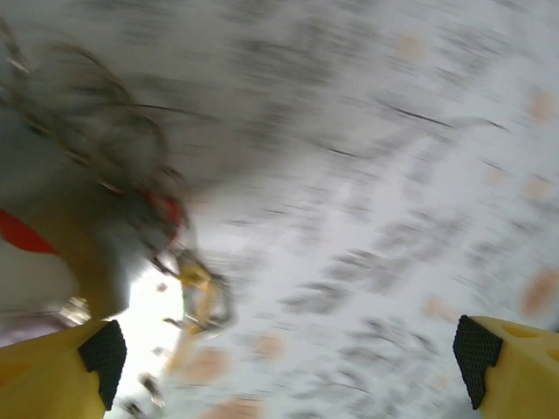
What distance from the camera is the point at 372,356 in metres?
0.180

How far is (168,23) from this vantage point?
9.2 cm

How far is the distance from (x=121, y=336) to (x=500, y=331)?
0.098 metres

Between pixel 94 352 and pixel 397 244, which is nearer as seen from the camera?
pixel 94 352

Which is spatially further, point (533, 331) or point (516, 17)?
point (516, 17)

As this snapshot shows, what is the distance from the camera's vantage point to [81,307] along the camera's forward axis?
108 mm

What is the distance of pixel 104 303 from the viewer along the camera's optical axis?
11.0 centimetres

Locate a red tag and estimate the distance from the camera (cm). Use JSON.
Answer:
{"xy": [166, 209], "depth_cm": 10.9}

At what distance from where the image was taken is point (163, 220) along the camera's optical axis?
0.109 metres

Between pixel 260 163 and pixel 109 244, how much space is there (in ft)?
0.179

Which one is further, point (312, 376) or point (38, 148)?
point (312, 376)

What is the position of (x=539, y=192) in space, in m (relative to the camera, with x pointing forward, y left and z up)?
(0.195, -0.149, 0.010)

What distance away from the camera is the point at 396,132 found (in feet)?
0.449

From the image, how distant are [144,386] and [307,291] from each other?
7.2 centimetres

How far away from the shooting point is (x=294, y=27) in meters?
0.107

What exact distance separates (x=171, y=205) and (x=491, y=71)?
0.146 metres

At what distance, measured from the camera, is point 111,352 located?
8.9 centimetres

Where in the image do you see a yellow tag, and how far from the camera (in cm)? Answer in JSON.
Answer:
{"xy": [196, 278], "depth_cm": 12.1}

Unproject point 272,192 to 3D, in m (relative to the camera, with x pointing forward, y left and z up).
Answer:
(0.122, 0.004, 0.006)
